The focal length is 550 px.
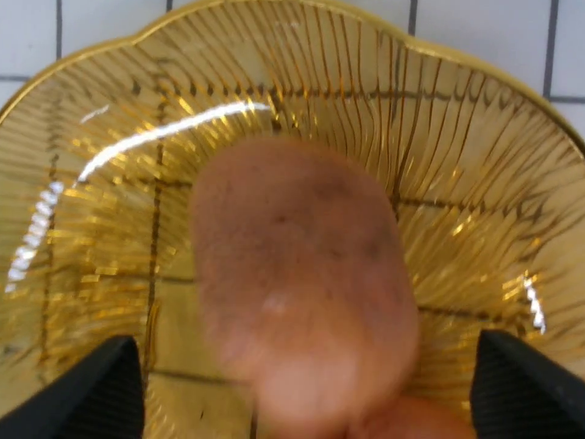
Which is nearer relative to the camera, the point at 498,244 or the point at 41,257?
the point at 498,244

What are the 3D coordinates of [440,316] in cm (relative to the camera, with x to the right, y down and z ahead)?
(5.5, 3.6, 20.6)

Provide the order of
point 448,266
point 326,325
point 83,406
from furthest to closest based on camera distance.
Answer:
1. point 448,266
2. point 326,325
3. point 83,406

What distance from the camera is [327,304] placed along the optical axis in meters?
0.159

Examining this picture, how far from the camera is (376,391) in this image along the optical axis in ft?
0.550

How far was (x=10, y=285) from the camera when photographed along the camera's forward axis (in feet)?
0.716

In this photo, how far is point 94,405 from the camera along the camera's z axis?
0.307 feet

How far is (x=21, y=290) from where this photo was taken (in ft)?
0.725

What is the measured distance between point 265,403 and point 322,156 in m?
0.079

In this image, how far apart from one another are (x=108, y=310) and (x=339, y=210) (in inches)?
4.72

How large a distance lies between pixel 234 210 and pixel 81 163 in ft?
0.268

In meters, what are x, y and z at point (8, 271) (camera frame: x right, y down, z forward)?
(-0.111, 0.020, 0.216)

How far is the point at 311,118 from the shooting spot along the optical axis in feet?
0.673

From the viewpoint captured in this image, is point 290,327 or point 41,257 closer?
point 290,327

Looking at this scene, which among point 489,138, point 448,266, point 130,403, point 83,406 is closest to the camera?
point 83,406

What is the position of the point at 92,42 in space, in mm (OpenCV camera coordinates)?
(-84, -74, 232)

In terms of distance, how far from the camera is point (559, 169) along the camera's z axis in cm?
17.7

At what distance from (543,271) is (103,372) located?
15.3 centimetres

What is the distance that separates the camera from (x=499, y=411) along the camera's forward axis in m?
0.104

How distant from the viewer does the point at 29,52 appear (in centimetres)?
23.8

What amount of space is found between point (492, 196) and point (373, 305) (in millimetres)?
65

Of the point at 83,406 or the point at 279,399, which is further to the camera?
the point at 279,399

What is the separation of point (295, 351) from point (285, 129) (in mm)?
88
